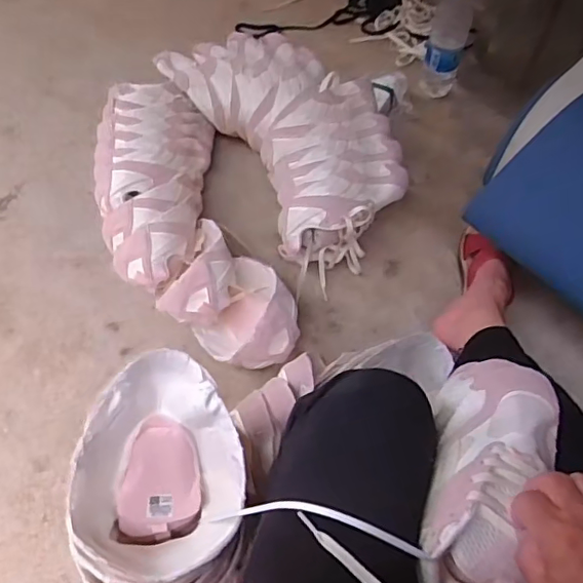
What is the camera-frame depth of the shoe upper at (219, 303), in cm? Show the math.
Opposite edges: (185, 268), (291, 352)
True size across the line of sight ~ 20.3 cm
Size in the image = sqrt((291 - 185)**2 + (352 - 268)**2) = 135 px
Focal length ~ 590 px
Distance from the camera = focal length * true size / size in the image = 590 * 20.3 / 135 = 88.7 cm
